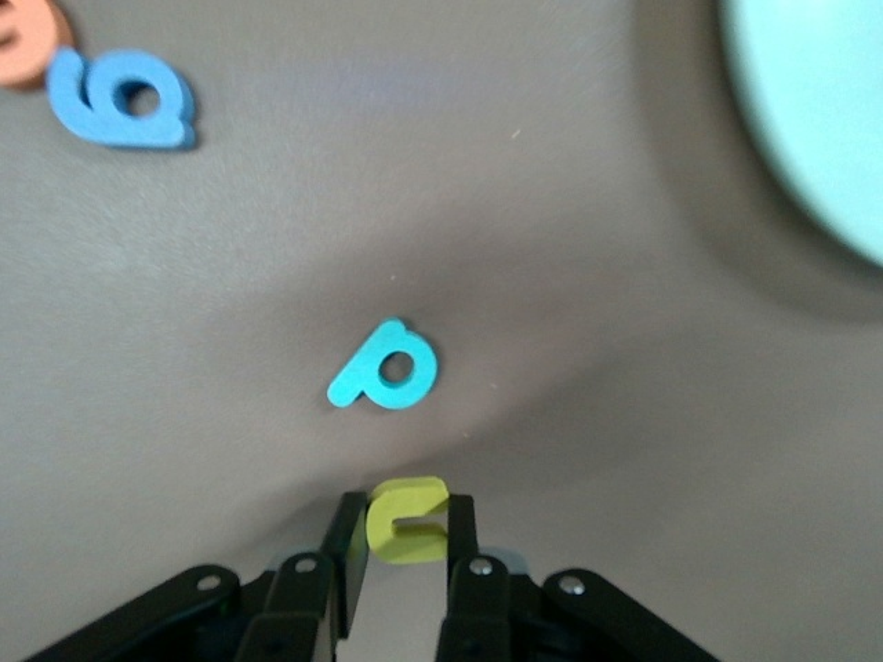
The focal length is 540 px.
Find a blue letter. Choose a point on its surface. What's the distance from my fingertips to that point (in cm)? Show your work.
Where the fingertips would meet: pixel (409, 527), depth: about 16.4 cm
Blue letter: pixel (360, 378), depth: about 16.1 cm
Ahead = object depth - fingertip depth = 16.1 - 16.4 = -0.3 cm
Right of the fingertips: about -1.5 cm
Down from the fingertips: about -4.6 cm
Straight-line distance = sqrt(ahead^2 + right^2 + down^2) = sqrt((-0.3)^2 + (-1.5)^2 + (-4.6)^2) = 4.8 cm
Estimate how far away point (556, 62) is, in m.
0.164
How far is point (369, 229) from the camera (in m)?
0.163
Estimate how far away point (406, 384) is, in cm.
16.4
